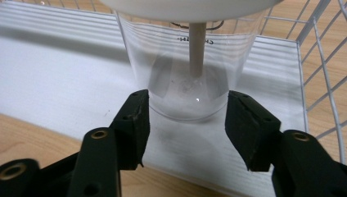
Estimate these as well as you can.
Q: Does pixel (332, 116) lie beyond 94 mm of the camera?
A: Yes
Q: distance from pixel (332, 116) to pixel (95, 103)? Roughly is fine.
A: About 19 cm
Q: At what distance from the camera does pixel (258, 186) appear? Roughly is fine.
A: About 10 cm
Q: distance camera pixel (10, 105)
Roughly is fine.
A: About 15 cm
